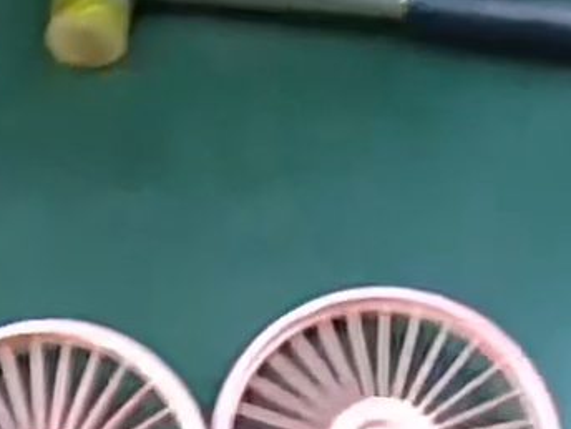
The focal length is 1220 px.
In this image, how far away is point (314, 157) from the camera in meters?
0.37

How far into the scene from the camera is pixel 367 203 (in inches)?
14.36

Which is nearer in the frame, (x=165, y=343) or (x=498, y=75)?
(x=165, y=343)

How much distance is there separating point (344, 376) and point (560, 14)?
135 millimetres

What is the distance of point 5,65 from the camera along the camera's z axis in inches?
14.92

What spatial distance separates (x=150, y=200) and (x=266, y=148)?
0.04 m

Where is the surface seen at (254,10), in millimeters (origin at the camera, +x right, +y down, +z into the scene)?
(-10, -63, 386)

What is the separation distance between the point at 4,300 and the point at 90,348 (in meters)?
0.04

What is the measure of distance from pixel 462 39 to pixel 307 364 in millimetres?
115

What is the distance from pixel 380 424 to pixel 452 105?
0.10 metres

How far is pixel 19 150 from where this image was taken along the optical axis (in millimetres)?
368

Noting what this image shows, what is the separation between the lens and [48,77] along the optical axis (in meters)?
0.38

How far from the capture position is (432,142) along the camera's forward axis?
0.37 m

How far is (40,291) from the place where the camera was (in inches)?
13.58

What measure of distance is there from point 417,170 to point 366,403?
0.08 metres

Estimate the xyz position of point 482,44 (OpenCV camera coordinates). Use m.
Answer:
(0.059, -0.052, 0.382)

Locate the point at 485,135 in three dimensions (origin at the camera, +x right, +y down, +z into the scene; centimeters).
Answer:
(5.9, -2.3, 37.2)

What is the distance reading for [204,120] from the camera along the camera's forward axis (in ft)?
1.23

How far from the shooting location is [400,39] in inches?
15.09

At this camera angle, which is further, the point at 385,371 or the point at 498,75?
the point at 498,75

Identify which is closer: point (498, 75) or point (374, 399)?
point (374, 399)
